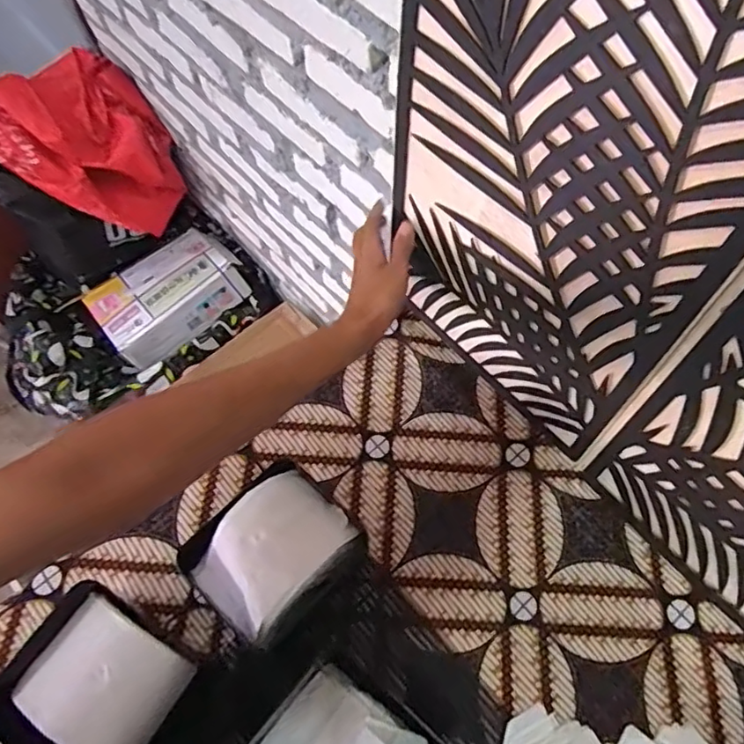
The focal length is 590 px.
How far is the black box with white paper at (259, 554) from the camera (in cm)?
53.8
